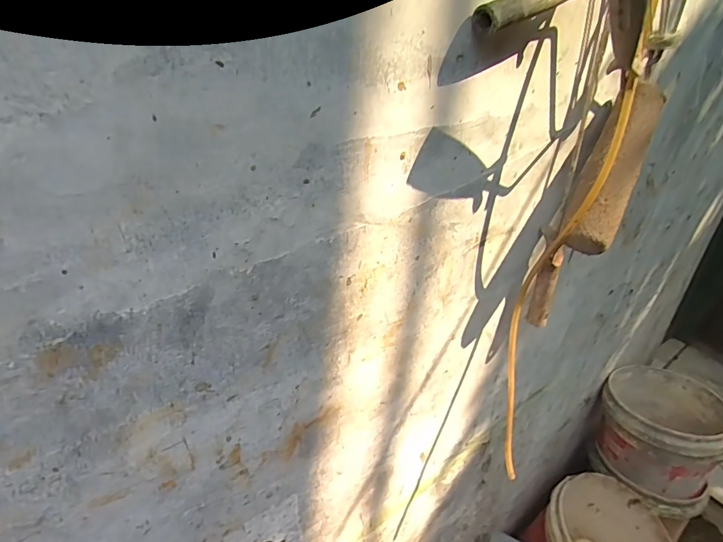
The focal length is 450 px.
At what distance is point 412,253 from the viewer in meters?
0.482

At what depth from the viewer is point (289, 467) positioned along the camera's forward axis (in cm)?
51.5

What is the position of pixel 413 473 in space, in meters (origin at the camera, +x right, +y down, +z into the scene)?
(0.087, 0.336, 0.757)

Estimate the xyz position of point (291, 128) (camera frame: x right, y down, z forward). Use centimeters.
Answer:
(-5.0, -10.2, 32.0)

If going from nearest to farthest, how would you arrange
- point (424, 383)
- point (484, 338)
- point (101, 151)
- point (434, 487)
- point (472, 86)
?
point (101, 151) → point (472, 86) → point (424, 383) → point (484, 338) → point (434, 487)

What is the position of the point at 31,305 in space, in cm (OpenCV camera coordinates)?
(-19.0, 1.9, 26.9)

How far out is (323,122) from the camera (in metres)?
0.335

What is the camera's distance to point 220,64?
270 millimetres

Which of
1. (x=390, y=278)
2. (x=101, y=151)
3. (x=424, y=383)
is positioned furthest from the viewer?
(x=424, y=383)

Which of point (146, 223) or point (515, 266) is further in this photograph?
point (515, 266)

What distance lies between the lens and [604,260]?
3.035 ft

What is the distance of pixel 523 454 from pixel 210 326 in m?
1.044

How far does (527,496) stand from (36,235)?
150.3 cm

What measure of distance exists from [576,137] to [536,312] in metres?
0.266

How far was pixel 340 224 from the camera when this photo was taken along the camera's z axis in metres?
0.394

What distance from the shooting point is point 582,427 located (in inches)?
59.82

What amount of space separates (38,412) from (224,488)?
21.3 cm

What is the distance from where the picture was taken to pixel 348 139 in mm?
357

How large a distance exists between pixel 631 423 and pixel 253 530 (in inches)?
46.65

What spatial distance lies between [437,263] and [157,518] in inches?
14.54

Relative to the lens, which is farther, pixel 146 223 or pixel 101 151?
pixel 146 223

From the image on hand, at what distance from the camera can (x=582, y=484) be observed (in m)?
1.400

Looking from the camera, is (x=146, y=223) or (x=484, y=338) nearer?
(x=146, y=223)
